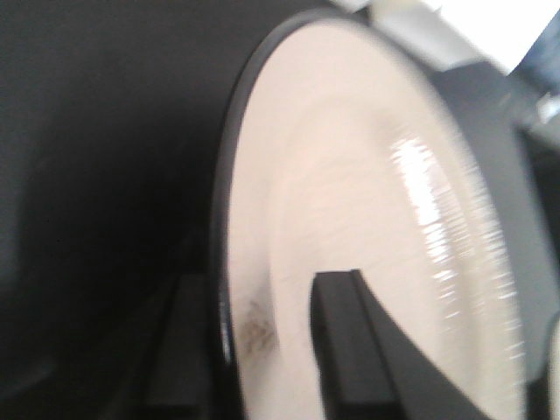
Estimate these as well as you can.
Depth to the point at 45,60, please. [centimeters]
around 16.1 cm
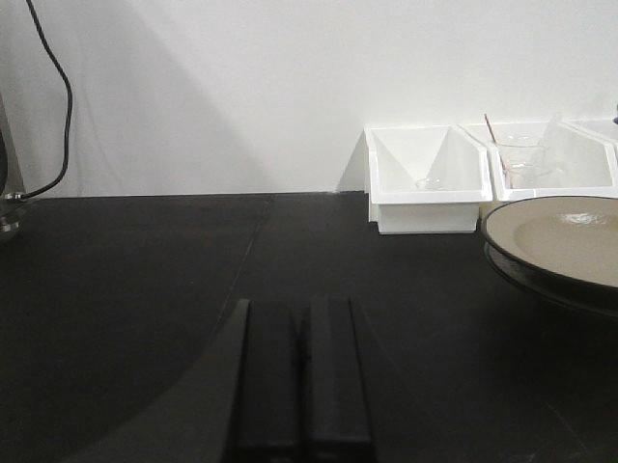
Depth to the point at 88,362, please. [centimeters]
around 44.0 cm
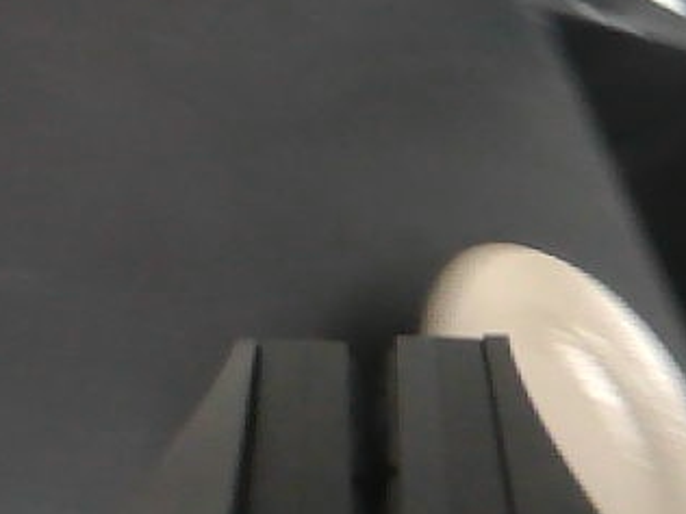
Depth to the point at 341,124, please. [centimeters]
around 58.9 cm
